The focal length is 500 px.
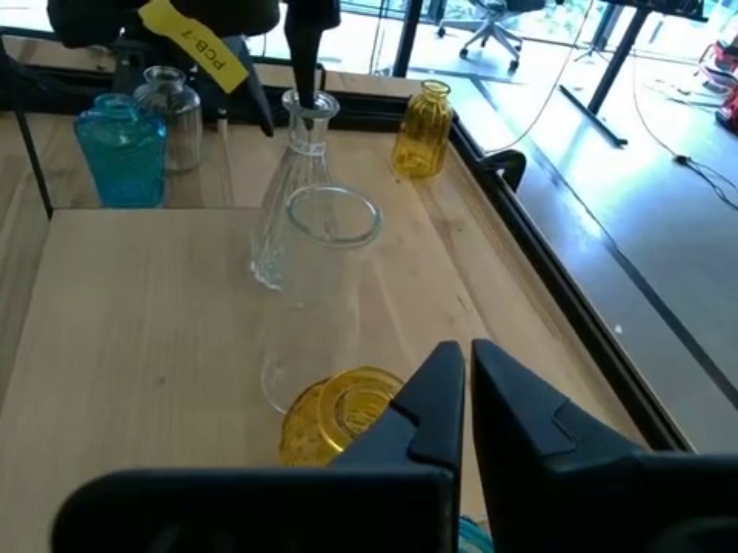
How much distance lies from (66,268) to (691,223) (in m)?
2.872

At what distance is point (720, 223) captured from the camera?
255.3cm

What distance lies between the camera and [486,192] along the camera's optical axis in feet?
2.098

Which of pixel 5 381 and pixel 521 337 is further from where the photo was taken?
pixel 521 337

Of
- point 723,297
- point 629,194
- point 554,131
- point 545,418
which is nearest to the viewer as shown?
point 545,418

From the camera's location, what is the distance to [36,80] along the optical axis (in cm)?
56.8

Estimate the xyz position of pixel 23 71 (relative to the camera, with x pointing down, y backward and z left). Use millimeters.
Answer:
(-216, -565, 362)

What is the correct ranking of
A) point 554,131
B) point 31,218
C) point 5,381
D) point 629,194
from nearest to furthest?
point 5,381
point 31,218
point 629,194
point 554,131

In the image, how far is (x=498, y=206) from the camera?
0.616 metres

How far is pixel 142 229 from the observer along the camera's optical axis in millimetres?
415

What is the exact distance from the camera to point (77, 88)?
1.936ft

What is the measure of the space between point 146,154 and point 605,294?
188.8cm

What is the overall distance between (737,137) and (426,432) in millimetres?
4574

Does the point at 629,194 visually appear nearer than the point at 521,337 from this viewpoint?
No

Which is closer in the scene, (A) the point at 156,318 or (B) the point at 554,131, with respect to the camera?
(A) the point at 156,318

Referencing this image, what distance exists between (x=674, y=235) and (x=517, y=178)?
7.066ft

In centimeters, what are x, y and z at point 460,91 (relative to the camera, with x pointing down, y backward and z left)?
(-118.3, -316.7, -59.0)

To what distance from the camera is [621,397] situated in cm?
43.2

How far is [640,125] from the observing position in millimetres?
3326

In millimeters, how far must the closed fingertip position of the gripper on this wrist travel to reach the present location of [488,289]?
413

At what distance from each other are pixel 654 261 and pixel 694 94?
260.1 cm

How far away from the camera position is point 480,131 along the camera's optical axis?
2.795 metres

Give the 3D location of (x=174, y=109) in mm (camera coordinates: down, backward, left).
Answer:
(-161, -506, 186)

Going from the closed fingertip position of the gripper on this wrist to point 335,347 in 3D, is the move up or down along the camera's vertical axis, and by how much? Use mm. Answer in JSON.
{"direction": "down", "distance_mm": 33}

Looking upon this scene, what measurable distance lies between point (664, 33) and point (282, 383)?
15.744 feet

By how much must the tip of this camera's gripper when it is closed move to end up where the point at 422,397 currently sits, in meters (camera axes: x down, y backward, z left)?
(0.000, 0.031, 0.013)

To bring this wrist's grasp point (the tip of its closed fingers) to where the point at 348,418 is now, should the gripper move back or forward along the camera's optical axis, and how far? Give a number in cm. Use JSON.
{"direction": "forward", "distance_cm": 11.1}
